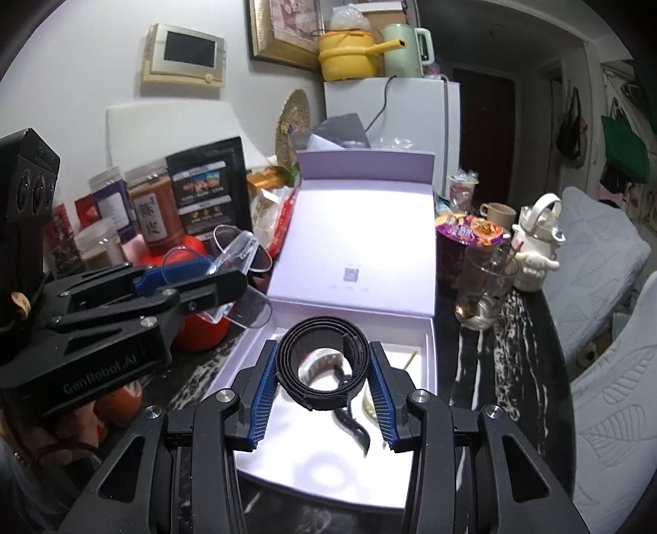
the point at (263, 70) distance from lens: 57.0 cm
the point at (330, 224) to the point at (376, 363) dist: 29.6 cm
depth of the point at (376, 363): 9.6 cm
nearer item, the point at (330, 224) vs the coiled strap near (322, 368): the coiled strap near (322, 368)
